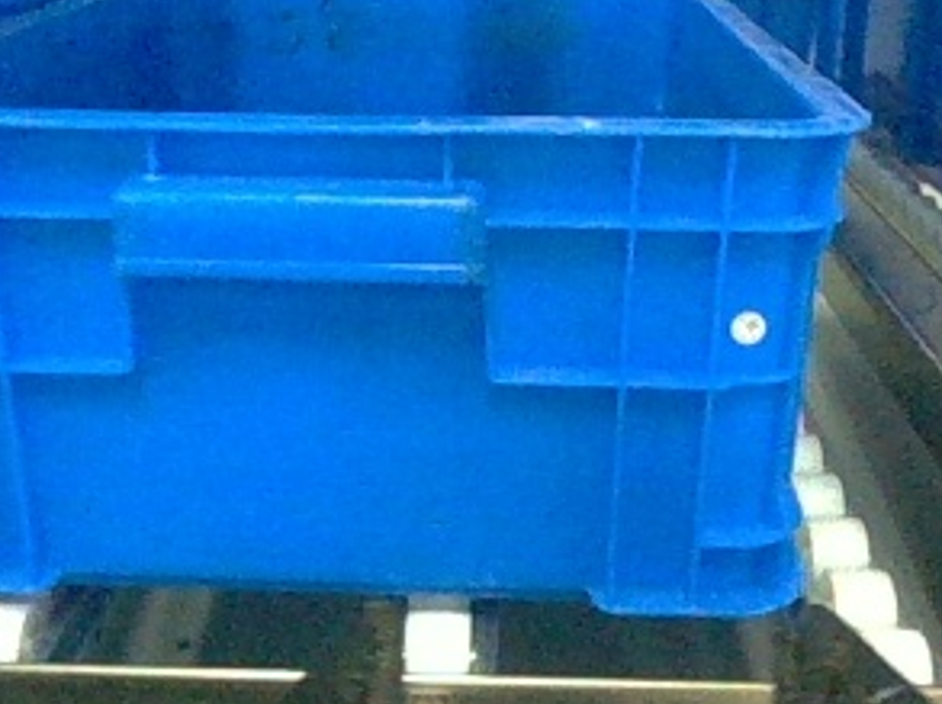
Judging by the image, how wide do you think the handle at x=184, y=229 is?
Approximately 2.8 cm.
